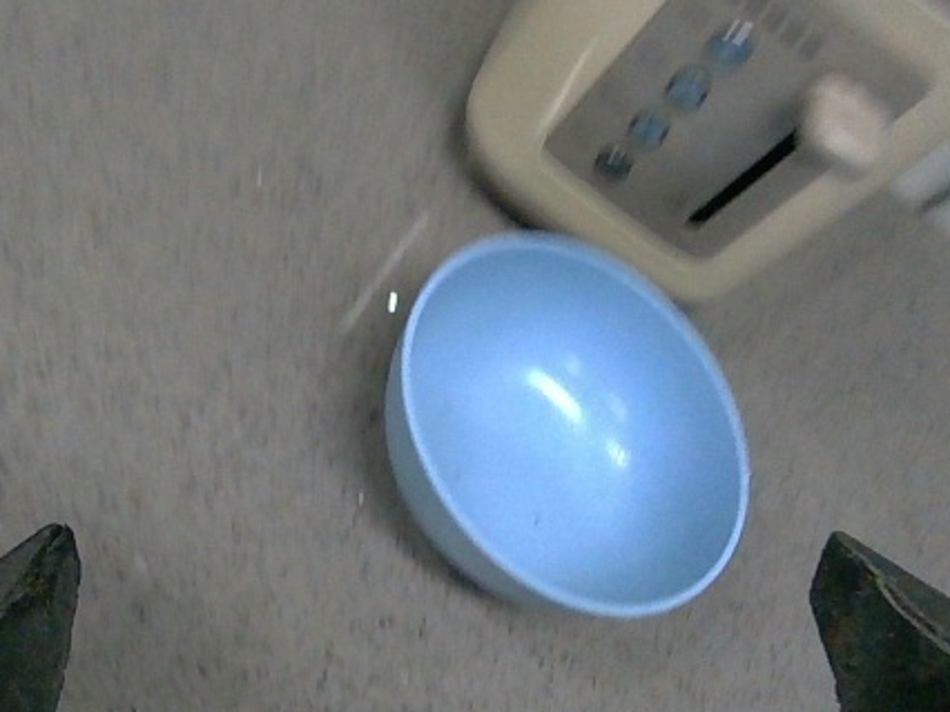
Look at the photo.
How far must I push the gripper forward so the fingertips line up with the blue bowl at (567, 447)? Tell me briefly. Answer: That'd be 21.5 cm.
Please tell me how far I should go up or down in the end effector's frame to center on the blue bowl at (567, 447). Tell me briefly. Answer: It's 12.5 cm down.
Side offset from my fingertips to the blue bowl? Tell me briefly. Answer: Best guess: 7.3 cm right.
